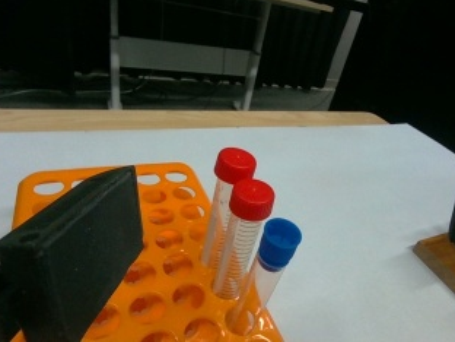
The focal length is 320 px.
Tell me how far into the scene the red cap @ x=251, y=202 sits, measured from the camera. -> 6 inches
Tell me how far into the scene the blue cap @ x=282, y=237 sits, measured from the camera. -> 5 inches
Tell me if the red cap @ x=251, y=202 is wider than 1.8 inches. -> No
